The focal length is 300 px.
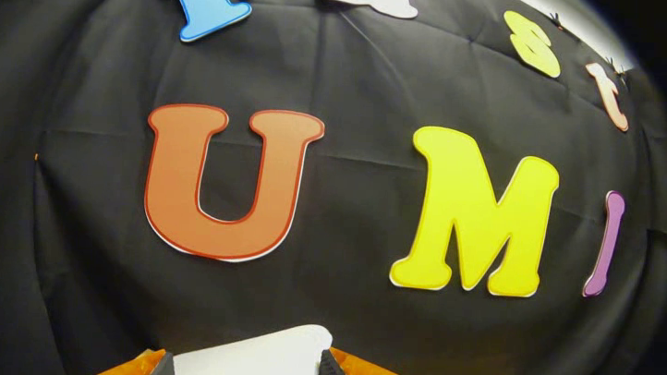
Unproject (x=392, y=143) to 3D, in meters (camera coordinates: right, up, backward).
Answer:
(0.102, 0.086, -0.496)

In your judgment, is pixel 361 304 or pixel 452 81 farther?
pixel 452 81

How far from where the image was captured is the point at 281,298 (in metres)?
0.44

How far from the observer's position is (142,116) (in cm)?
45.6

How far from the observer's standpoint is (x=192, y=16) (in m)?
0.51

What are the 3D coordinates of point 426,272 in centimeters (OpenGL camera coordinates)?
(16.5, -15.2, -47.0)

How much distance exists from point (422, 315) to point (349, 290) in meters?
0.15

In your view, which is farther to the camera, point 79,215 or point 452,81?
point 452,81

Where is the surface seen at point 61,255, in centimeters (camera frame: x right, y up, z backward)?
(-55.2, -13.8, -40.0)

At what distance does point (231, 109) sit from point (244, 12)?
282mm

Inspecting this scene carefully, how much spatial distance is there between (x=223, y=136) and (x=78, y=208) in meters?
0.33

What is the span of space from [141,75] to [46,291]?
582 millimetres

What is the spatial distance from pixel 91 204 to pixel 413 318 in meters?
0.64

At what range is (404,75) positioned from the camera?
0.52m

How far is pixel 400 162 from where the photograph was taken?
1.615ft

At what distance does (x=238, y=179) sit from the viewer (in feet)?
1.52

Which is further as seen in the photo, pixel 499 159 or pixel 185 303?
pixel 499 159

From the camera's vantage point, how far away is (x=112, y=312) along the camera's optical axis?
414mm

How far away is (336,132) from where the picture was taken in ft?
1.63

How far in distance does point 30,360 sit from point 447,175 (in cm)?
98.1

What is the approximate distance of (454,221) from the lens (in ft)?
1.58
